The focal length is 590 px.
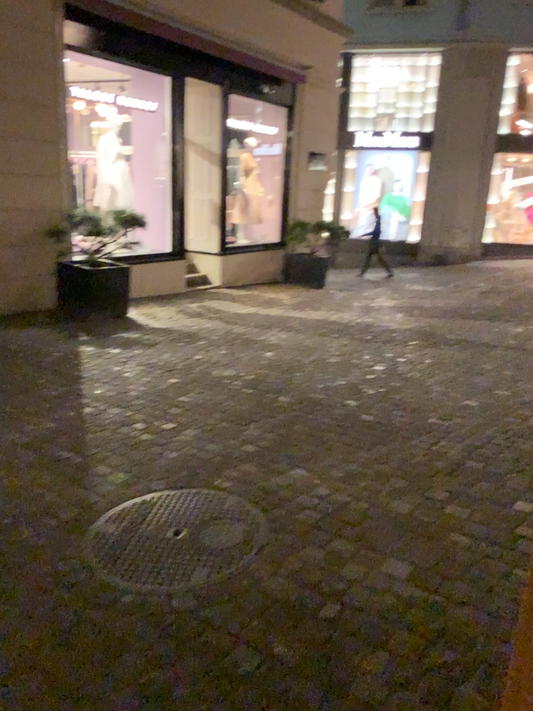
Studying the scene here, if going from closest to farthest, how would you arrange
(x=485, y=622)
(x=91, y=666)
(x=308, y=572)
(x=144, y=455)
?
(x=91, y=666), (x=485, y=622), (x=308, y=572), (x=144, y=455)

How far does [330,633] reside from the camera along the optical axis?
67.9 inches

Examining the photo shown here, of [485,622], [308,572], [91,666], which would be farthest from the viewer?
[308,572]

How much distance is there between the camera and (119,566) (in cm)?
204

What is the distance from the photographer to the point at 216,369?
4.39 meters

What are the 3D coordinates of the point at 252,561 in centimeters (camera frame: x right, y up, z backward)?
(-4, -75, -206)

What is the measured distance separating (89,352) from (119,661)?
3370 millimetres

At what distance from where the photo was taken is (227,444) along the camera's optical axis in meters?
3.08

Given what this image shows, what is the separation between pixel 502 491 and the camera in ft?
8.62

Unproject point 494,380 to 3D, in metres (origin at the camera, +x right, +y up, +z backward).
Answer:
(1.67, -0.24, -4.27)

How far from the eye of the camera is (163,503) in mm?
2457

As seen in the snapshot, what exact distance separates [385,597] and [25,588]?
3.86ft

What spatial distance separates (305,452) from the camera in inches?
118

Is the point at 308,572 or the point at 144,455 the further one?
the point at 144,455

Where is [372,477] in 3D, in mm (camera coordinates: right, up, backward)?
(496, -604, -2721)

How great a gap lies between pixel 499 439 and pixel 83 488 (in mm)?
2203

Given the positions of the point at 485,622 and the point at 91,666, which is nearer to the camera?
the point at 91,666

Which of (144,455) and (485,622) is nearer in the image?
(485,622)

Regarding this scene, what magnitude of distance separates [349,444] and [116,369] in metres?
2.00

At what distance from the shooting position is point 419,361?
4703 mm

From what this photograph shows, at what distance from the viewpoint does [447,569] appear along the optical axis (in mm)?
2029

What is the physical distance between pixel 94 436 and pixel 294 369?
173 cm

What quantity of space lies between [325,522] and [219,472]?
2.09ft
